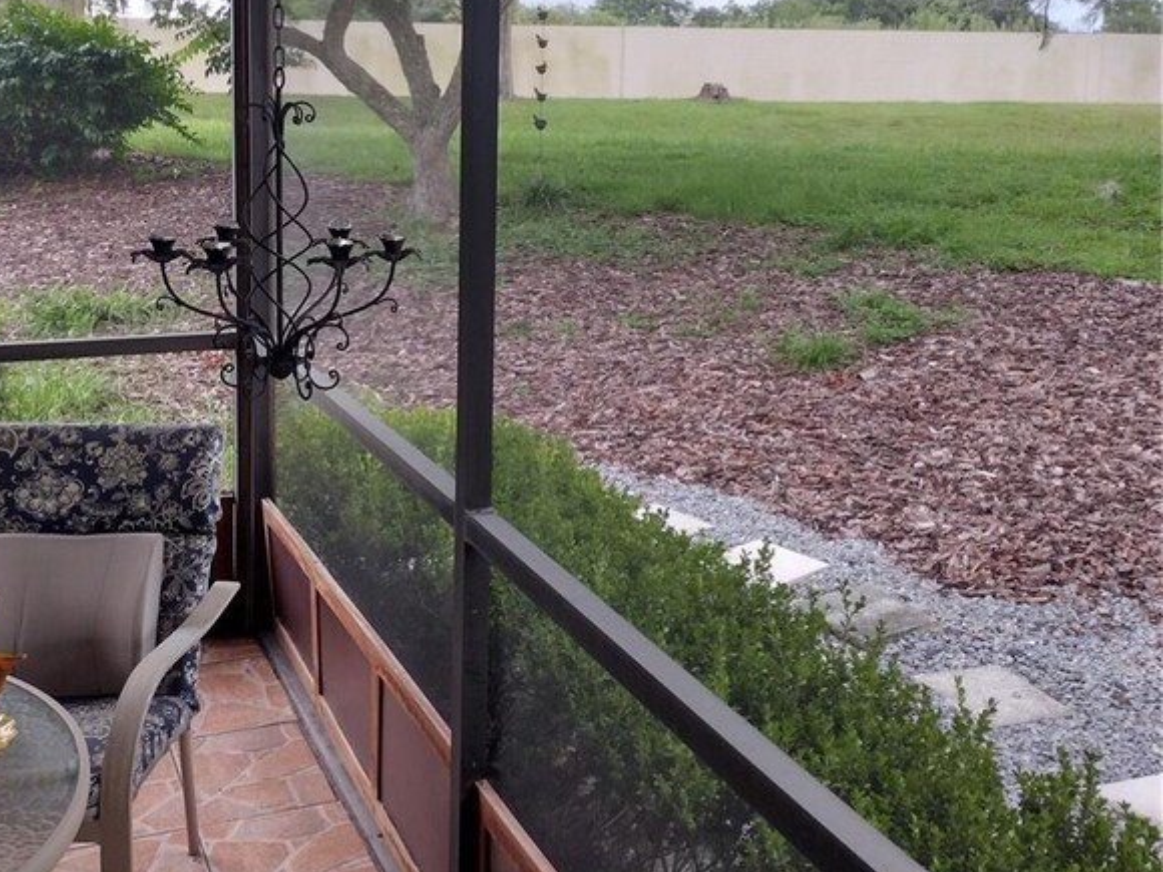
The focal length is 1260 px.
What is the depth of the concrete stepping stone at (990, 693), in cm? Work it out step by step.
Opposite edges: (916, 678), (1064, 713)
Actual size ~ 16.0 cm
Size in pixels = sqrt((1064 - 916)**2 + (713 - 678)**2) = 152 px
Depth = focal length * actual size / size in pixels = 1260 * 16.0 / 152 = 132.6 cm
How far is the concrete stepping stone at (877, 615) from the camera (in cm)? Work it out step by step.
Opposite edges: (822, 610), (937, 620)
Actual size ~ 14.0 cm
Size in pixels = sqrt((937 - 822)**2 + (620 - 610)**2) = 115 px
Depth = focal length * actual size / size in pixels = 1260 * 14.0 / 115 = 153.4 cm
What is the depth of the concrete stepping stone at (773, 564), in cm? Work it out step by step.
Opposite edges: (731, 548), (813, 577)
Actual size ~ 11.7 cm
Size in pixels = sqrt((813 - 731)**2 + (577 - 548)**2) = 87 px
Depth = focal length * actual size / size in pixels = 1260 * 11.7 / 87 = 169.4 cm
